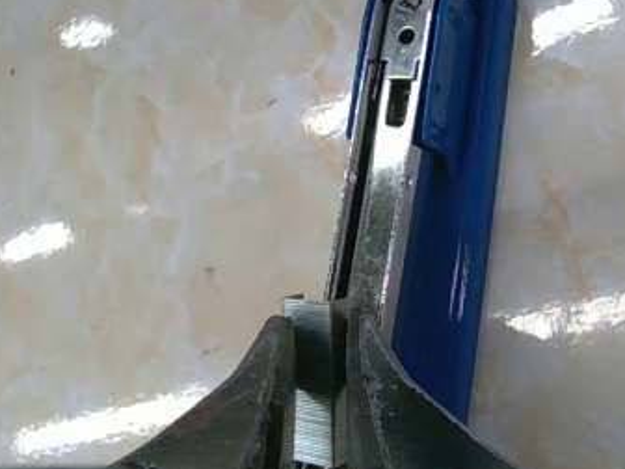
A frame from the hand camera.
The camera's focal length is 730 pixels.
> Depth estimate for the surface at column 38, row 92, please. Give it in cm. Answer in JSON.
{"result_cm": 27.9}
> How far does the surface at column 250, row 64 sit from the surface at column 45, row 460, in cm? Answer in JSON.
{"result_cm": 15.0}
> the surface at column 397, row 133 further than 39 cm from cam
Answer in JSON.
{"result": false}
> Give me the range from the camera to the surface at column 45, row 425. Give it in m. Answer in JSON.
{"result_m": 0.253}
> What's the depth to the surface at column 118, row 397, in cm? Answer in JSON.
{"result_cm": 23.6}
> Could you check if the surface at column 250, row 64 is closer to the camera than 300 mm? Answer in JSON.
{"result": true}
